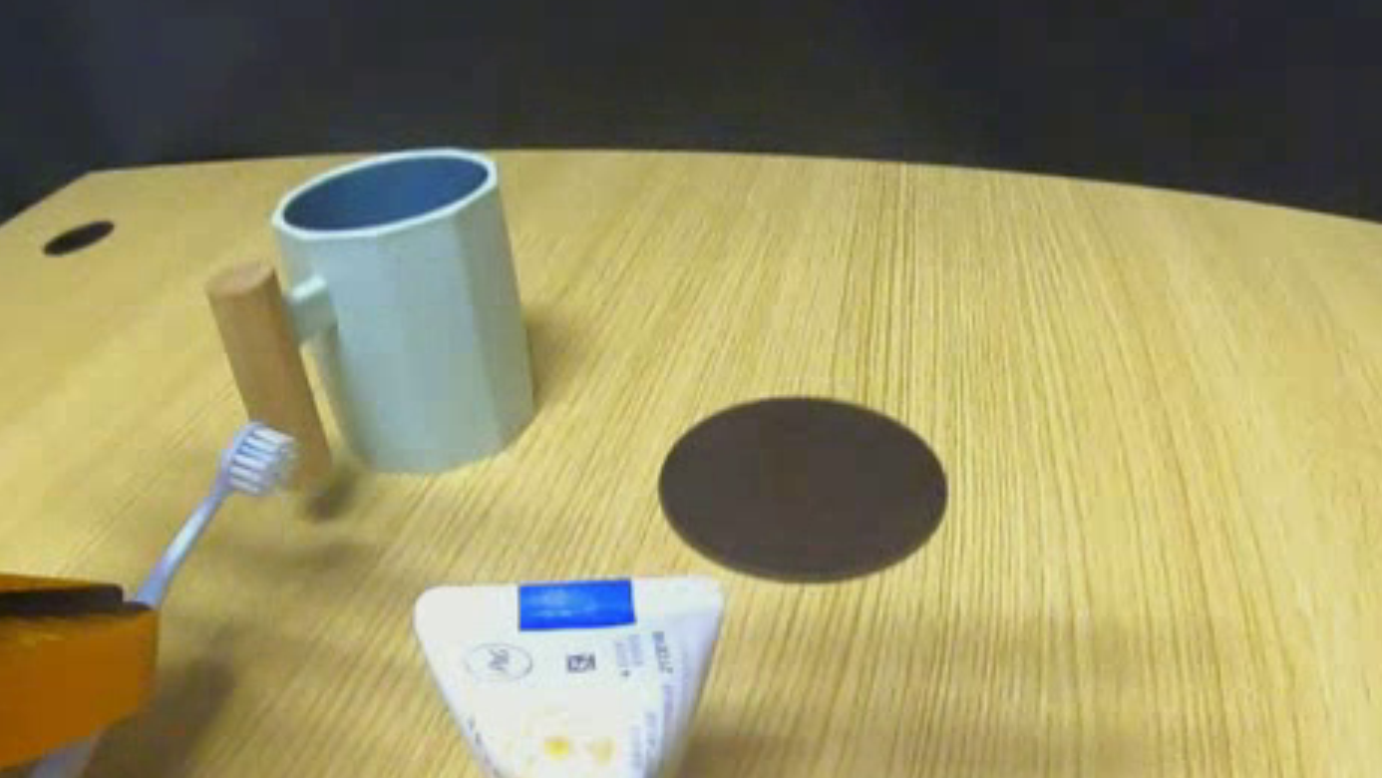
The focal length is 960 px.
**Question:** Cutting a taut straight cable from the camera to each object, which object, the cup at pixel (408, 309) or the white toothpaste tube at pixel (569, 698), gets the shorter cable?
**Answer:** The white toothpaste tube

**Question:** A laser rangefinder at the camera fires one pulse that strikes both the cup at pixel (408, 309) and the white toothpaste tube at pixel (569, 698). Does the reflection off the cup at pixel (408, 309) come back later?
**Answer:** Yes

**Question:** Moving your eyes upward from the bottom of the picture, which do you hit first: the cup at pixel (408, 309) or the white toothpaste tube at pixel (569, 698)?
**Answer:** The white toothpaste tube

